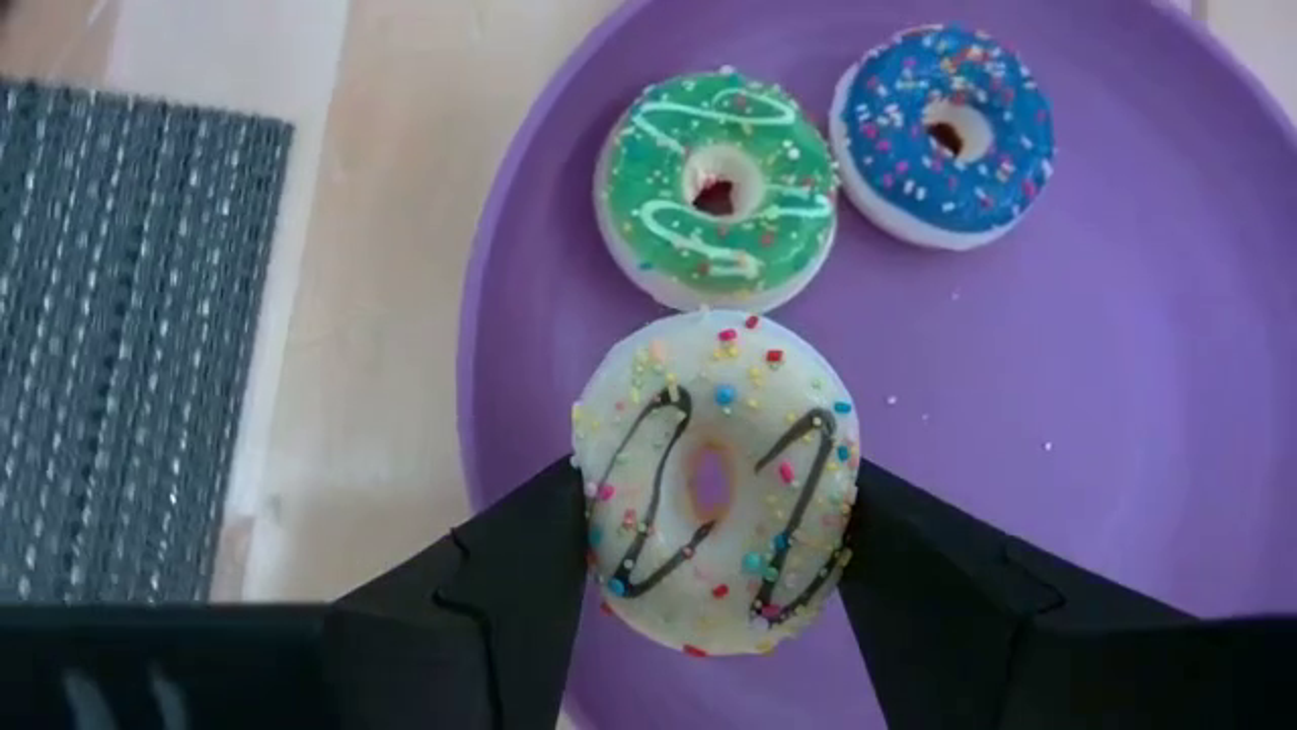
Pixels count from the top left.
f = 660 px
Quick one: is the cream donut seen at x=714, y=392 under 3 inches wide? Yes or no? yes
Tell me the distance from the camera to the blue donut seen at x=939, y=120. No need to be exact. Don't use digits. five inches
